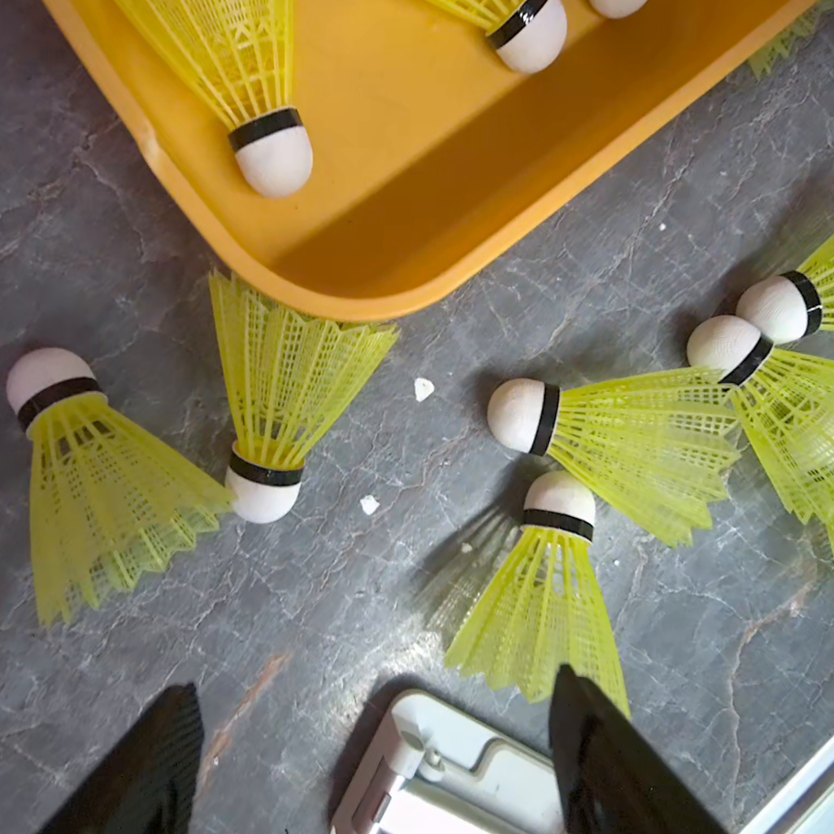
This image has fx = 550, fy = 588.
After the gripper moves 4 inches in its pointing direction, are the fingertips short of the point level with the box seen at (418, 110)? -> yep
If the white gadget seen at (448, 810) were slid to the box seen at (418, 110), which way would it move in the image, down or up? -> up
Which way, right or left, must a person slide the white gadget seen at (448, 810) in this image to put it in line with the gripper? -> left
which way should the gripper go, right or left, to line up with the box seen at (418, 110)? -> right
Would the gripper's fingertips be past the white gadget seen at (448, 810) after a 3 inches push forward? -> yep
